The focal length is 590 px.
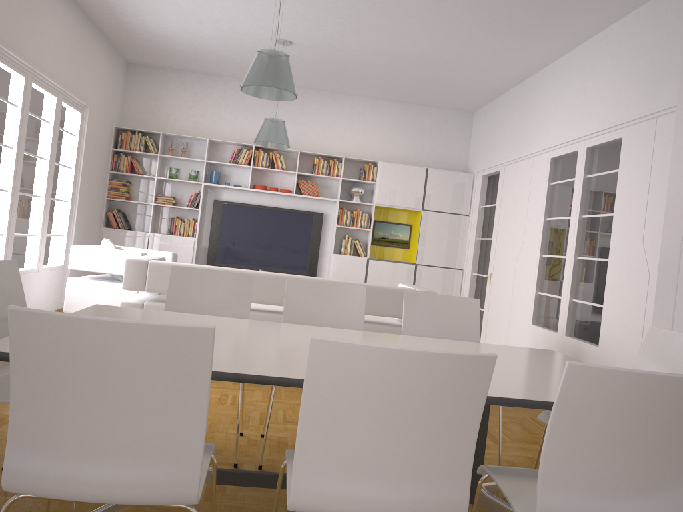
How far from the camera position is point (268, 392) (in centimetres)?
442

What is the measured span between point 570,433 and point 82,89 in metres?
7.01

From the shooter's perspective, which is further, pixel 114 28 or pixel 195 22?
pixel 114 28

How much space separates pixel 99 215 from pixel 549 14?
625 centimetres

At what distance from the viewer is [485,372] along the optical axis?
1.49 m

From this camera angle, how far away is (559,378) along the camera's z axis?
238 cm

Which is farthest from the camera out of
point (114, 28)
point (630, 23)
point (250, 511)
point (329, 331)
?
point (114, 28)

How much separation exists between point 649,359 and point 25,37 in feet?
18.6

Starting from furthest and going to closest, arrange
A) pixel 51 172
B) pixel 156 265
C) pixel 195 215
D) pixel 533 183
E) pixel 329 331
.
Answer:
1. pixel 195 215
2. pixel 533 183
3. pixel 51 172
4. pixel 156 265
5. pixel 329 331

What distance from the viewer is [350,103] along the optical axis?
9.21m

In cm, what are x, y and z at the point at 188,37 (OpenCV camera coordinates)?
(-189, -256, 732)

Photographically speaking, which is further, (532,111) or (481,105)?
(481,105)

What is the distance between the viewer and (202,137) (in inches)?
353

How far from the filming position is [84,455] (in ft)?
4.69

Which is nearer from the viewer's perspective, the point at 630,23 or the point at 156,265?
the point at 156,265

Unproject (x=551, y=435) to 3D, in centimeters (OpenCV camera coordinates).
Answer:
(56, 51, 157)

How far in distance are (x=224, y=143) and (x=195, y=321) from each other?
6405 mm

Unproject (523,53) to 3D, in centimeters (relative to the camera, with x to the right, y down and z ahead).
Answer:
(201, -211, 653)

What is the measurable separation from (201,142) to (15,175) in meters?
3.57

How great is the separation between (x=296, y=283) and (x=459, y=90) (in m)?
5.68

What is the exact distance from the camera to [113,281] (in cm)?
630

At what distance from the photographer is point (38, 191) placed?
624 centimetres

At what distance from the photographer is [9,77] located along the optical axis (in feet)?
17.4
